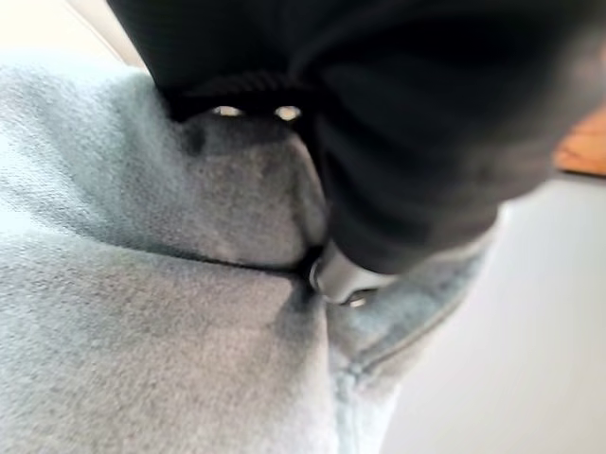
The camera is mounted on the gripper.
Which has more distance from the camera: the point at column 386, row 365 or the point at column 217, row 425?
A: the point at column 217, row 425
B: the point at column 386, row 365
B
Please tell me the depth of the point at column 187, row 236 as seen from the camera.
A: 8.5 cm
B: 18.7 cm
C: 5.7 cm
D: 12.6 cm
A
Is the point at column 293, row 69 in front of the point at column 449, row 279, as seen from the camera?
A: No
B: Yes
B
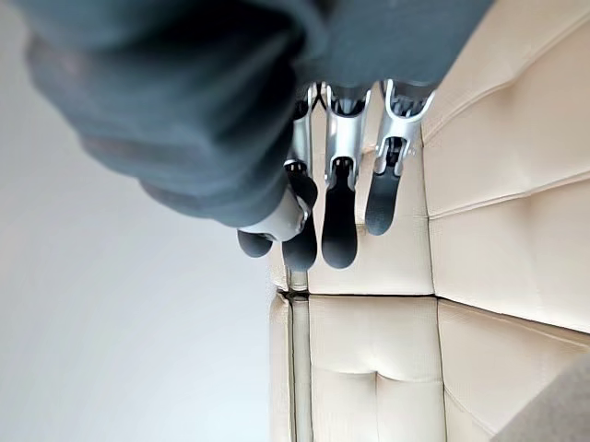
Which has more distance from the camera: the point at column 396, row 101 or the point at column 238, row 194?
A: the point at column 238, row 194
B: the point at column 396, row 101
B
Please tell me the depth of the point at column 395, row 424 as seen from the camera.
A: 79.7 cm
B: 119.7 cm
A
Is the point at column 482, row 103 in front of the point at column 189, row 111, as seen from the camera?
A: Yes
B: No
B
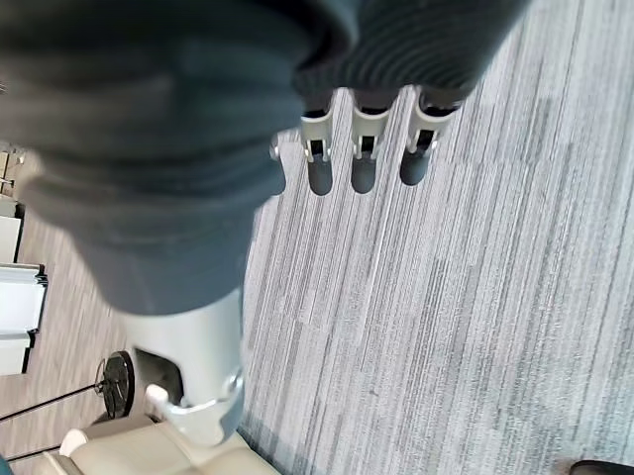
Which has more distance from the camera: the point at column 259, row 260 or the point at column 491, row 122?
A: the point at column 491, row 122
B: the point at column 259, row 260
B
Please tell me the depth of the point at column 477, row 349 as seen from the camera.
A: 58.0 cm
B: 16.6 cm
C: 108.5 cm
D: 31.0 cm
A
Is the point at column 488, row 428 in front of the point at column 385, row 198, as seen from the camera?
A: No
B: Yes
B
